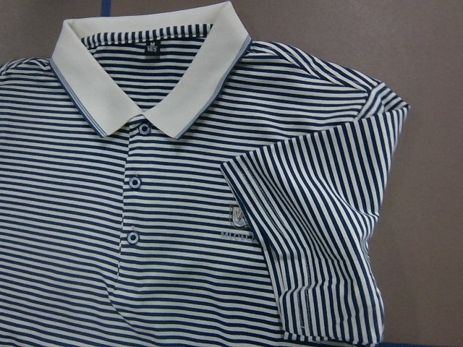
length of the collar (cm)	15.9
